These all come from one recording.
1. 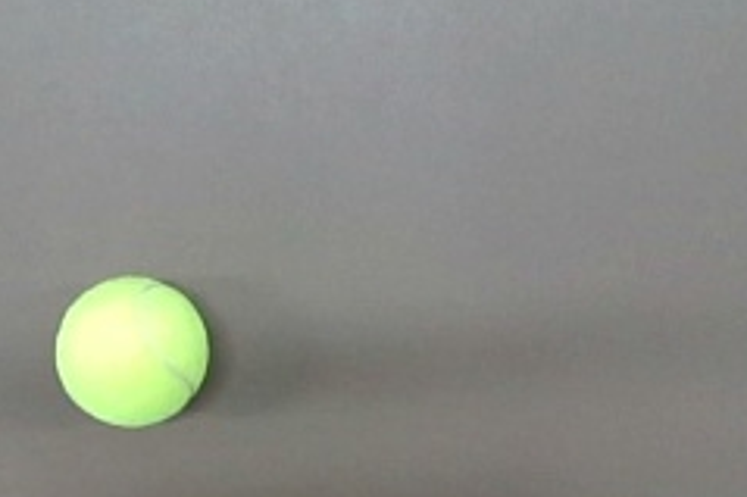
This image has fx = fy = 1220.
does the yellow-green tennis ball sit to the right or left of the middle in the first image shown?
Left.
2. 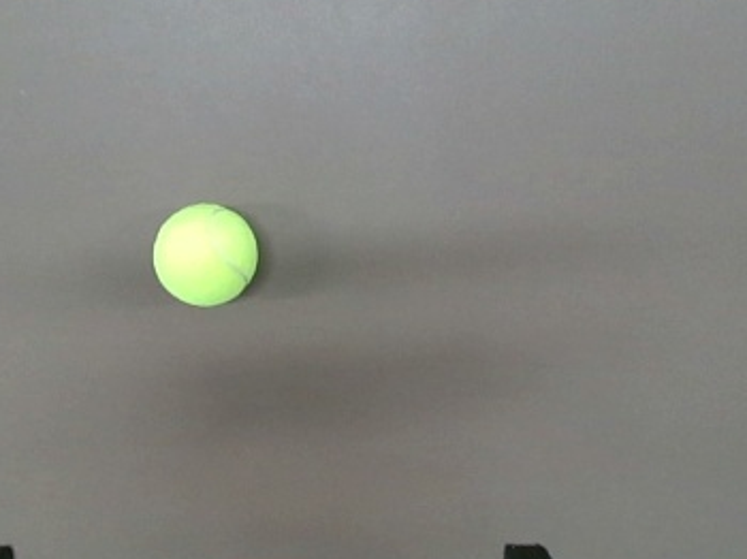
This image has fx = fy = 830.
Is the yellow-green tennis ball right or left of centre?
Left.
